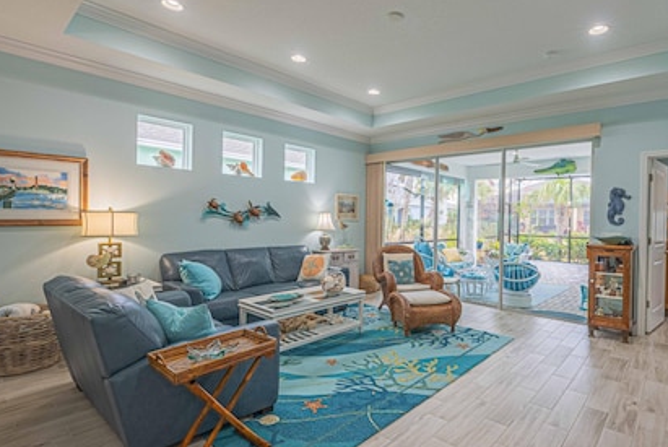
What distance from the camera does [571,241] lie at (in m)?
5.26

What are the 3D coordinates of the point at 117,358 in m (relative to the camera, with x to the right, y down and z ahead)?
(-1.05, 0.68, 2.08)

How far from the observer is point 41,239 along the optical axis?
3.99 m

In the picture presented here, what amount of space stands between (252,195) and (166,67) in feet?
6.09

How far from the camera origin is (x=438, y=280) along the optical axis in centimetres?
452

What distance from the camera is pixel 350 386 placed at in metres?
2.87

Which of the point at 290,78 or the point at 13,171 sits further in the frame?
the point at 290,78

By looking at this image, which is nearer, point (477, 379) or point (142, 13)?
point (477, 379)

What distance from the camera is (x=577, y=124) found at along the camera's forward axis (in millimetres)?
4124

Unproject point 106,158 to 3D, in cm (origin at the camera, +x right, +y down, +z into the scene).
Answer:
(-227, -67, 428)

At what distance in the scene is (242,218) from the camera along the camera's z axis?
520cm

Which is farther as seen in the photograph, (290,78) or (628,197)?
(290,78)

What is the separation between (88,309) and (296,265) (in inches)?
127

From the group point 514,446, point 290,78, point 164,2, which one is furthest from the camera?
point 290,78

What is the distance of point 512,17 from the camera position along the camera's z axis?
9.72 feet

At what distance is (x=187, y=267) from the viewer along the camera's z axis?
13.8ft

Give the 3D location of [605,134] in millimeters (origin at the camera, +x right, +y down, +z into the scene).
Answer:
(3296, -1080, 3918)

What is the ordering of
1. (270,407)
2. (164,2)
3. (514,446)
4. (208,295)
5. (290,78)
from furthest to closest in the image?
(290,78) > (208,295) > (164,2) > (270,407) > (514,446)

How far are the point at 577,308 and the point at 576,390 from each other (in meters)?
2.65

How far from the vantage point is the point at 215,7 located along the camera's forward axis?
3.35 metres

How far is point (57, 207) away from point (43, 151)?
1.72 feet

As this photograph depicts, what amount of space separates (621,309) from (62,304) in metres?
4.87

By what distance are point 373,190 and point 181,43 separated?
3.62 metres
